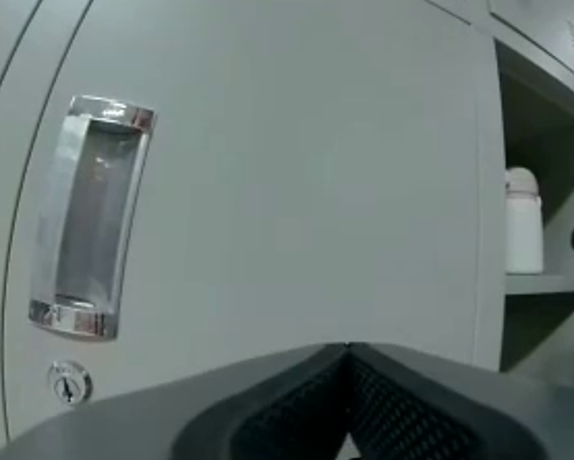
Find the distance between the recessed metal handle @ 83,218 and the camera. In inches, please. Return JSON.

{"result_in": 5.2}

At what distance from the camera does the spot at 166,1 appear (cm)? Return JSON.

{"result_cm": 14.2}

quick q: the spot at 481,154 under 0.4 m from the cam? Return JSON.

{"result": true}

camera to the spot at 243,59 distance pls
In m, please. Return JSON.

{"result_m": 0.152}

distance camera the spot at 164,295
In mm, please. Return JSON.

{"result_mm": 140}

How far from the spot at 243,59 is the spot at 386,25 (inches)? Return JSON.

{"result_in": 4.1}

